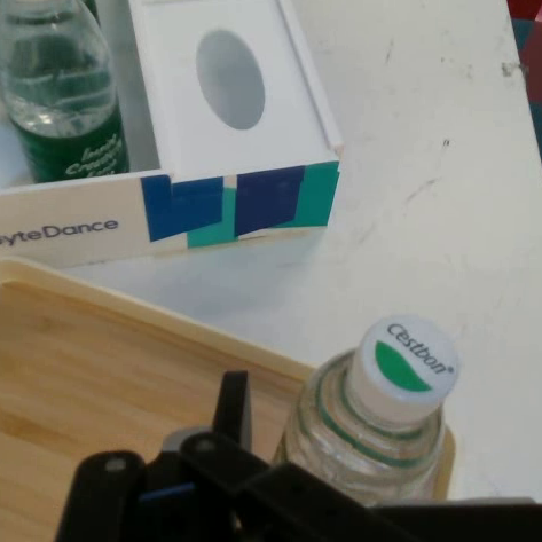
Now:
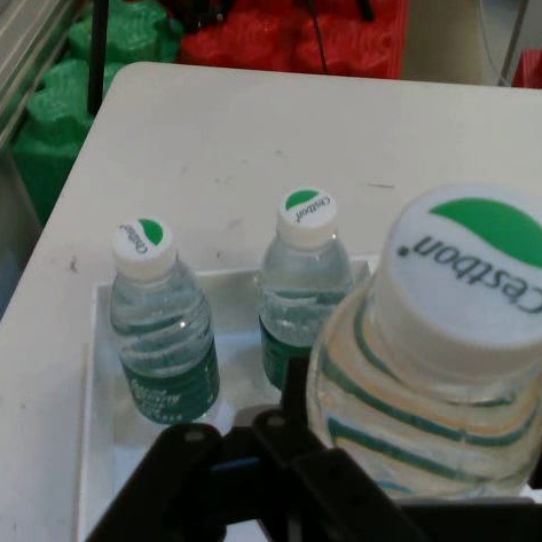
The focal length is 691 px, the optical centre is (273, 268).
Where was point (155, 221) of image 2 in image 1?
out of view
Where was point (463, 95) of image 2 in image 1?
out of view
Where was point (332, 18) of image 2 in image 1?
out of view
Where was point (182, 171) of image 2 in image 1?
out of view
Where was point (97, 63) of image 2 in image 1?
out of view
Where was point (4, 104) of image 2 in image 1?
out of view
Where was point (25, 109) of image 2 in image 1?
out of view
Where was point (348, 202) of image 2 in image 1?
out of view
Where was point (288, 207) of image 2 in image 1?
out of view
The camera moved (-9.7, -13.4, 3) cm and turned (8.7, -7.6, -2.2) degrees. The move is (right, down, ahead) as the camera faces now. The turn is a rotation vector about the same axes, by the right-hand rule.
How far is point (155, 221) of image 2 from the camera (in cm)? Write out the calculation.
Match in image 1: out of view, so can't triangulate
Estimated depth: about 36.0 cm
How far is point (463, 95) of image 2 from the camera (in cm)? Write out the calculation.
Match in image 1: out of view, so can't triangulate
Estimated depth: about 73.9 cm
